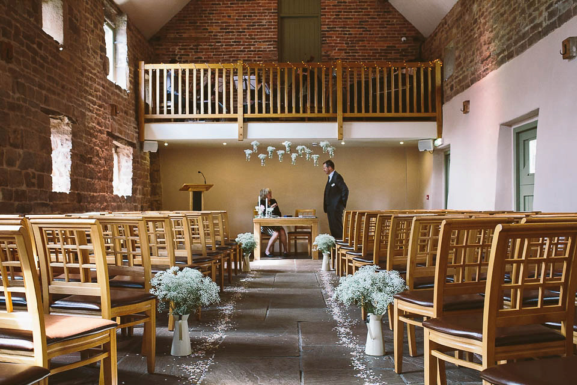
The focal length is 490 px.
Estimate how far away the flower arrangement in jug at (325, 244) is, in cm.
763.7
